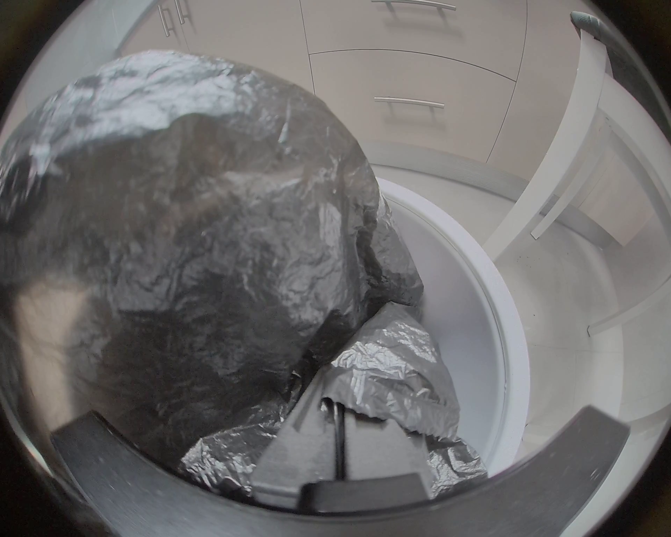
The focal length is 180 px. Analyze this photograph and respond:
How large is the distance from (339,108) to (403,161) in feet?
0.802

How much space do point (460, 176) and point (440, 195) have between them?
0.374 feet

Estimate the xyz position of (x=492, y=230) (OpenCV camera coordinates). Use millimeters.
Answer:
(412, -100, 377)

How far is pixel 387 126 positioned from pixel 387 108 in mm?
47

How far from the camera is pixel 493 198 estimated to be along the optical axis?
435 millimetres

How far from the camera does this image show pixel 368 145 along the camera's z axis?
45.1 cm

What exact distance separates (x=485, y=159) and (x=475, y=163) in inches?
1.16

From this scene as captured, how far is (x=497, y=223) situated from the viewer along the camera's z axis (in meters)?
0.387

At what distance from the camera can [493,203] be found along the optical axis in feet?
1.394

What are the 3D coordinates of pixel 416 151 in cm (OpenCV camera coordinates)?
(22.1, -31.8, 41.7)

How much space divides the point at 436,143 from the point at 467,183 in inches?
7.90

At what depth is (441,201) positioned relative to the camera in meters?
0.434

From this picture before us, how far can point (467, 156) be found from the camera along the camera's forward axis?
35.4cm

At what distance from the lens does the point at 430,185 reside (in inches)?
18.50

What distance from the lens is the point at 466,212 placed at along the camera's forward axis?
0.413 m

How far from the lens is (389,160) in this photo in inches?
19.59

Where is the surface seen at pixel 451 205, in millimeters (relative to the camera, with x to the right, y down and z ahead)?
(316, -173, 428)

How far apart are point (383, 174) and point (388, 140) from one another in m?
0.115
